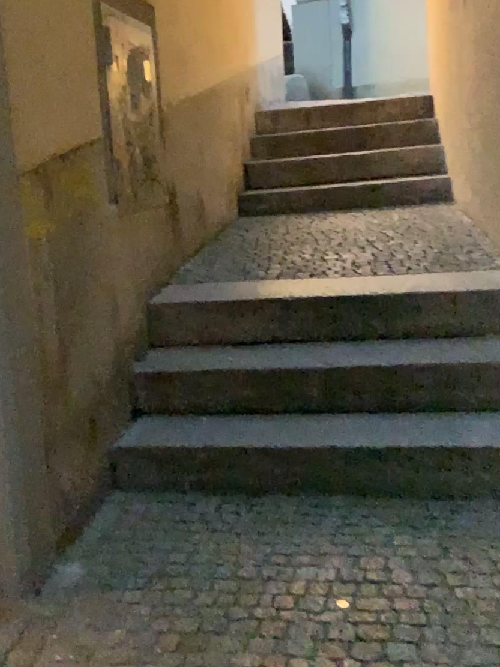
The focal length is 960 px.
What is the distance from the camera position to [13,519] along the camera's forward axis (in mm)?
2376

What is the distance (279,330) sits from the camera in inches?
143

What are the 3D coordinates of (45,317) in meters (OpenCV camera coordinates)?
(-0.55, -0.04, 2.53)

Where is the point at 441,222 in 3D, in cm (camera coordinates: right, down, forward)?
(95, -56, 481)

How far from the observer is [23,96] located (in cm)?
240

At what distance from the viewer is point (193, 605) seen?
2395 millimetres

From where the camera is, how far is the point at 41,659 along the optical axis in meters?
2.16

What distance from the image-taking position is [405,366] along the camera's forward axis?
10.9ft

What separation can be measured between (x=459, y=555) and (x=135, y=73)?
2027 millimetres

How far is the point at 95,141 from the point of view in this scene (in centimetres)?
300

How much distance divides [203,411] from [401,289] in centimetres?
88

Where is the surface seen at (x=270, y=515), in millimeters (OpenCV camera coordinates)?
(60, 546, 2923)

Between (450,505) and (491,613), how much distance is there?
2.05 ft

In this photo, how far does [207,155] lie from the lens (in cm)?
488

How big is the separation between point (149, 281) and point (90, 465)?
3.36 feet

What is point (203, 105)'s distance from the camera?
15.4 ft
